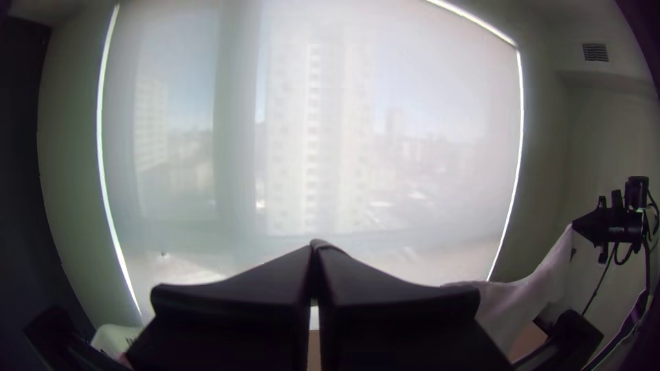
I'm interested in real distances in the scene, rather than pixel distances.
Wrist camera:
- How far off is pixel (x=469, y=189) from pixel (x=493, y=111)?
- about 38.1 cm
- Less than 200 cm from the camera: is that where pixel (x=493, y=111) is? True or false?
- true
- How far is pixel (x=117, y=117) from me, looking through this camera?
- about 60.7 cm
- Estimate the real-world distance between pixel (x=333, y=194) and pixel (x=273, y=108).
- about 34.0 cm
- Estimate, in the real 3D scene, the distance from pixel (x=500, y=257) to pixel (x=188, y=156).
- about 162.5 cm
- If you measured from the camera, would pixel (x=188, y=156) or pixel (x=500, y=257) be closer?
- pixel (x=188, y=156)
